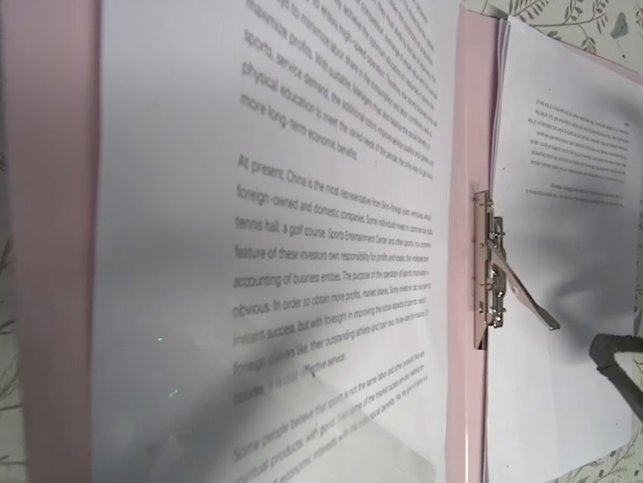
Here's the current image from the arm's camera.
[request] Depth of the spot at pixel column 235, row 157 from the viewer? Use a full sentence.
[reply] From where the picture was taken, the spot at pixel column 235, row 157 is about 9.7cm away.
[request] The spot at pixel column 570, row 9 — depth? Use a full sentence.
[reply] Seen from the camera, the spot at pixel column 570, row 9 lies at a depth of 33.8cm.
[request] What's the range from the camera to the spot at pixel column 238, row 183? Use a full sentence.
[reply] The distance from the camera to the spot at pixel column 238, row 183 is 9.9cm.
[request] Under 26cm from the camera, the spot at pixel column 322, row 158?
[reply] yes
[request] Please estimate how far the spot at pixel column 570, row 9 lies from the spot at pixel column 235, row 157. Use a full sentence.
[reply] Taking depth into account, the spot at pixel column 570, row 9 and the spot at pixel column 235, row 157 are 35.2cm apart.
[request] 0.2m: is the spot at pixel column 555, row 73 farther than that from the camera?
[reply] yes
